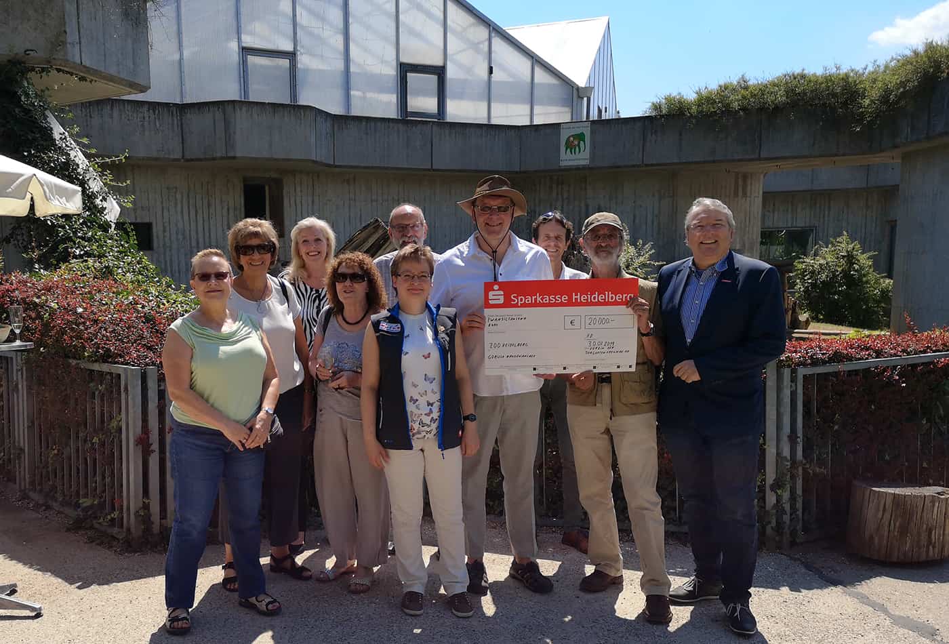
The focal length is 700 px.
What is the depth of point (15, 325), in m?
5.457
